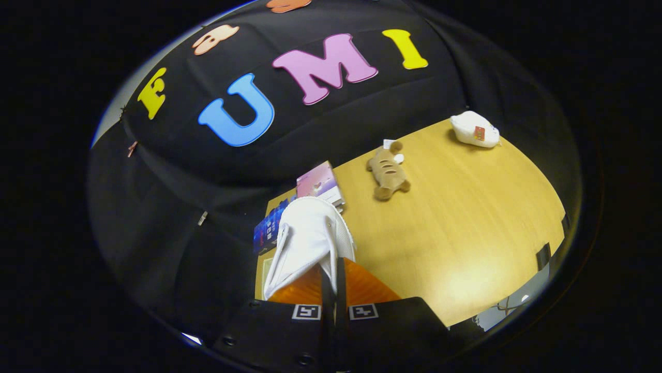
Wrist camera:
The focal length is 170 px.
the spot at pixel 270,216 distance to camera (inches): 27.1
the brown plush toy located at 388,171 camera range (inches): 20.6
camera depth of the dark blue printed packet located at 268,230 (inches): 25.3
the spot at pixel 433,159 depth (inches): 21.3
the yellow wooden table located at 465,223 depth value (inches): 13.5
